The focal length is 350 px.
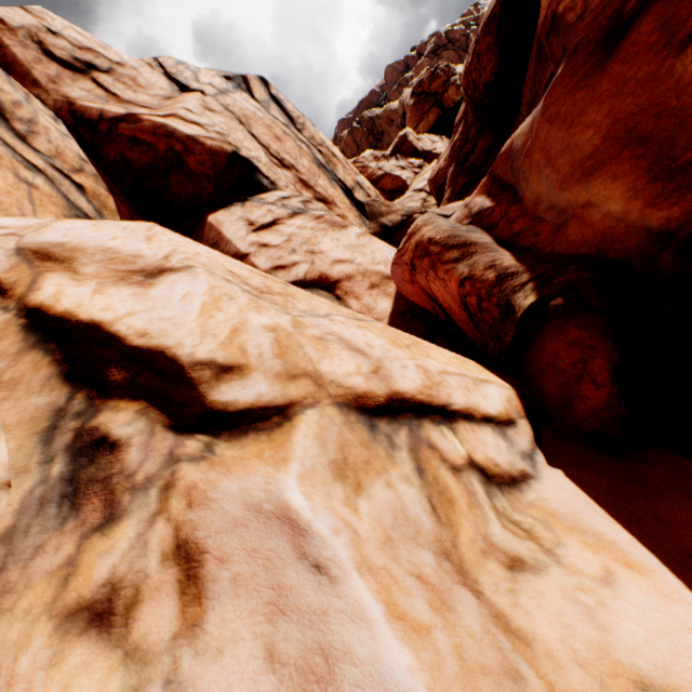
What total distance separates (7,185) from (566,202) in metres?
11.4

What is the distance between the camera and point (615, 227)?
4.77 metres

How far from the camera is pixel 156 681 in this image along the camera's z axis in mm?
1783

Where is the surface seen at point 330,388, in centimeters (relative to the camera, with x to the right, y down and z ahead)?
(-18, 50, 407)

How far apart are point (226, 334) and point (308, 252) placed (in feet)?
23.6

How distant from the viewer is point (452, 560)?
297 centimetres

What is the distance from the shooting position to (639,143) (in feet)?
13.7

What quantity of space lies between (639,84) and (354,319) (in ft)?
15.9

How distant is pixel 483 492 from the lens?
11.6ft

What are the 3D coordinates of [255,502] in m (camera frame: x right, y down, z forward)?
(-0.72, 1.24, 2.75)

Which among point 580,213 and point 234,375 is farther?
point 580,213

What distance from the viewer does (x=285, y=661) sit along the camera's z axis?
1731mm

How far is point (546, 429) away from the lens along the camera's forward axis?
4492 mm

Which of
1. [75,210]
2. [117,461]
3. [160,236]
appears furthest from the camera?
[75,210]

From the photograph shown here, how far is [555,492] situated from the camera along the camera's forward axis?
11.8 feet

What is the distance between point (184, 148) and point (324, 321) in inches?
417

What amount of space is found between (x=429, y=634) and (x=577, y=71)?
21.9 feet

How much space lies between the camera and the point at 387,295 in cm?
957

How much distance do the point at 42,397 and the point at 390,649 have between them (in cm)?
405

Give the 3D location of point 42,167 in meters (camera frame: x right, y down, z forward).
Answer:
(-7.98, -4.71, 9.10)

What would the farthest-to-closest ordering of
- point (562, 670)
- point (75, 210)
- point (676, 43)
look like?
point (75, 210)
point (676, 43)
point (562, 670)

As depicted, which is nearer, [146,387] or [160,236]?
[146,387]

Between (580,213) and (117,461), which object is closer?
(117,461)
